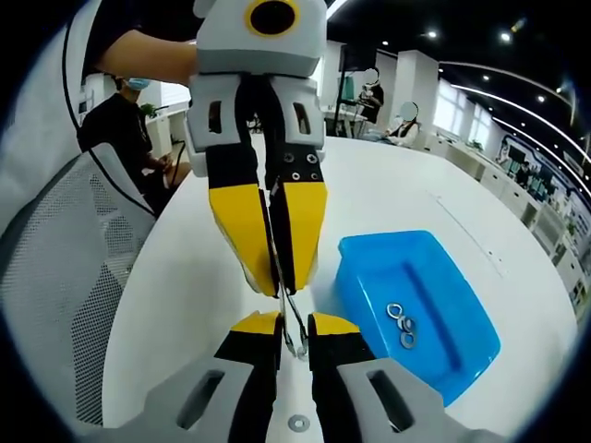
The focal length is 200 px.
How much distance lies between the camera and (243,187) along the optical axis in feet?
0.25

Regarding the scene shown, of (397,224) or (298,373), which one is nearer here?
(298,373)

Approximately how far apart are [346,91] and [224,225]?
2.03 metres

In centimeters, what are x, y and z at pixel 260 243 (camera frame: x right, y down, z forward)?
(-1.4, 0.7, 7.5)

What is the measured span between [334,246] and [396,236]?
0.265 ft

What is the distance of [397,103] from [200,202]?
14.889 feet

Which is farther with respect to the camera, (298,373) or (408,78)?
(408,78)

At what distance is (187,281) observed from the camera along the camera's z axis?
0.18 metres

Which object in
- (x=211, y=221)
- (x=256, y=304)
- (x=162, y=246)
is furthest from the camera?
(x=211, y=221)

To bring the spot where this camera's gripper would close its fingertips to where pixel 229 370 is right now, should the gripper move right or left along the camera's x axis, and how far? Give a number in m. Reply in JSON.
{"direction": "left", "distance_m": 0.026}

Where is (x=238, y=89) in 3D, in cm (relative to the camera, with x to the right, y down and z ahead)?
(-3.3, -7.8, 8.8)

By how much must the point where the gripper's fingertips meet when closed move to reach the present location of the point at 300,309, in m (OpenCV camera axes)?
(-0.001, 0.016, 0.045)

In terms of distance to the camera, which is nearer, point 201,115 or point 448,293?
point 201,115

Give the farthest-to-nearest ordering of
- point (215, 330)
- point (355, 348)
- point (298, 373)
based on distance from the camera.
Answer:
point (215, 330)
point (298, 373)
point (355, 348)

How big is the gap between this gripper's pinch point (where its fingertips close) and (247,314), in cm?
6.5

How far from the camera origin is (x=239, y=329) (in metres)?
0.08

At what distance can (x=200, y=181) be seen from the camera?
0.36 meters

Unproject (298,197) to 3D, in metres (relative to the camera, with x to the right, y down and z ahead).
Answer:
(0.001, -0.013, 0.084)

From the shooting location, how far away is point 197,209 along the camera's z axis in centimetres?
28.0

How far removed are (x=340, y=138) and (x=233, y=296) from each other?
0.76 metres

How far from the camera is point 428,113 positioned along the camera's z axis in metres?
3.05

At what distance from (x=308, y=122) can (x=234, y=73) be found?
0.06m

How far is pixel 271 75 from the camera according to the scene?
9.4 cm

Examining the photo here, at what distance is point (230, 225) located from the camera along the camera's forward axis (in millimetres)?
73

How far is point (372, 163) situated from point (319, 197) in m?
0.51

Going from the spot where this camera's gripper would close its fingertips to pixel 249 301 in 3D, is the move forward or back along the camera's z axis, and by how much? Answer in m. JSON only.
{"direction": "forward", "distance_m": 0.047}

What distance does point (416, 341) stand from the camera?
0.14 metres
